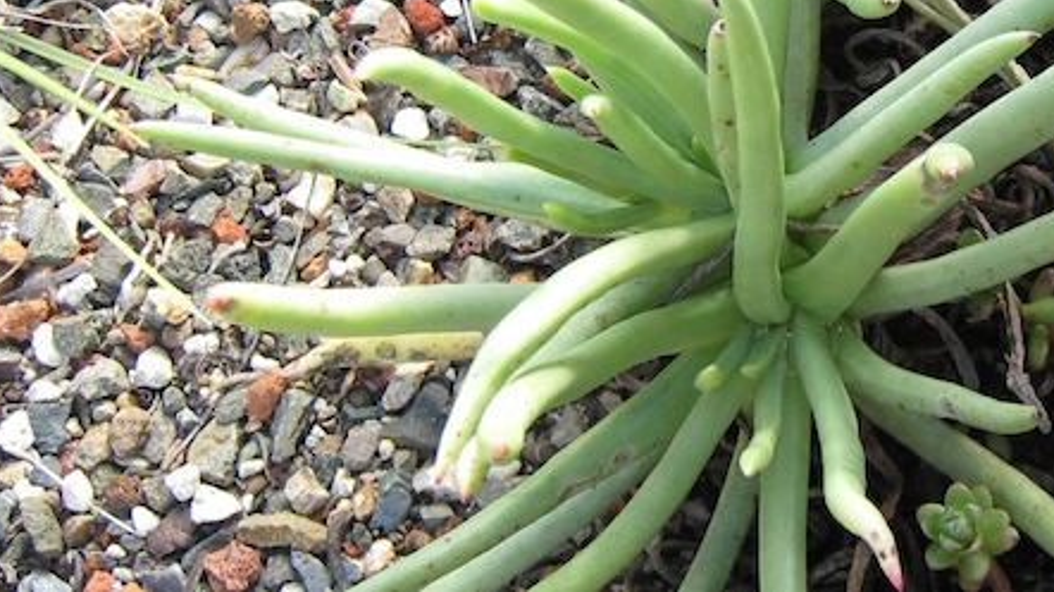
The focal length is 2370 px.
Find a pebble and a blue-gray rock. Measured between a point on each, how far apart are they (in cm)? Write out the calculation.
Pebble: at (282, 533), depth ~ 70.9 cm
Blue-gray rock: at (289, 423), depth ~ 72.5 cm
Offset across the image ~ 3.1 cm
Depth offset = 72.5 - 70.9 = 1.6 cm
Straight-line distance = sqrt(offset across the image**2 + depth offset**2) = sqrt(3.1**2 + 1.6**2) = 3.5 cm
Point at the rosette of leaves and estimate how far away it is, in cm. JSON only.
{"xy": [966, 533], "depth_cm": 59.5}
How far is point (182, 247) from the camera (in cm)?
76.1
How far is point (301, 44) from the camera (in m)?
0.79
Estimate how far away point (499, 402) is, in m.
0.55
